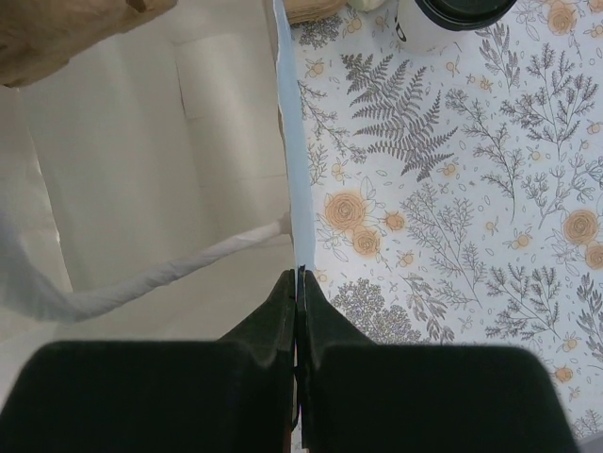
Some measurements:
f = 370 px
> Looking at this photo, is the point at <407, 281> or the point at <52, 208> farther from where the picture was taken?
the point at <407, 281>
> Range to the point at <412, 397> (centimeters)?
around 3.1cm
> i need the depth for the point at <415, 256>
Answer in centimeters.
around 41.3cm
> From where this photo was taken, how far away is the point at <219, 109> (centimeters)?
around 36.3cm
> Does the gap between the lens and the point at <331, 53> exceed 90cm? (Y/N)
N
> What's the z-distance of the point at <570, 162> from the camera (centimeters)?
around 40.1cm
> what is distance between the point at <219, 109> and the point at <412, 397>
Answer in centimeters.
around 36.9cm
